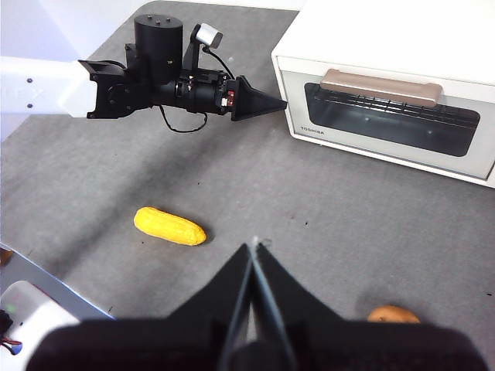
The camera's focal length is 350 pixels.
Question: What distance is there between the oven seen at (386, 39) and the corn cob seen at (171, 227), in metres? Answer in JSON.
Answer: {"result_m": 0.402}

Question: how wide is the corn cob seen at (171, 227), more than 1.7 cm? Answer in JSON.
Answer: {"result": true}

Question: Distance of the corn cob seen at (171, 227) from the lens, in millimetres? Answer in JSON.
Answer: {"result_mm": 552}

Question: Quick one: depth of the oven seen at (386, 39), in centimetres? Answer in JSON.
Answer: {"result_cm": 42.9}

